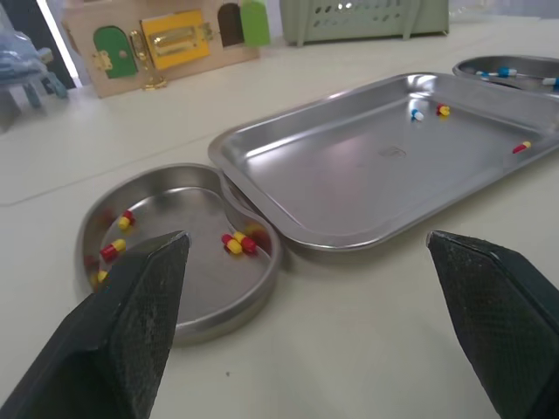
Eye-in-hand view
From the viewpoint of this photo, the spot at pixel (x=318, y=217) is 24.5 cm away.
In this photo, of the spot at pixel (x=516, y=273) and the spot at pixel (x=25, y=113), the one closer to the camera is the spot at pixel (x=516, y=273).
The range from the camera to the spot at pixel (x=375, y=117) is 37.7 cm.
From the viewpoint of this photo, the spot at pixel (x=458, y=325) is 8.7 cm away.
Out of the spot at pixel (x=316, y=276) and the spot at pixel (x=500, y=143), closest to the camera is the spot at pixel (x=316, y=276).
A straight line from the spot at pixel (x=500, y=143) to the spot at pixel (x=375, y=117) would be 12.5 cm long.
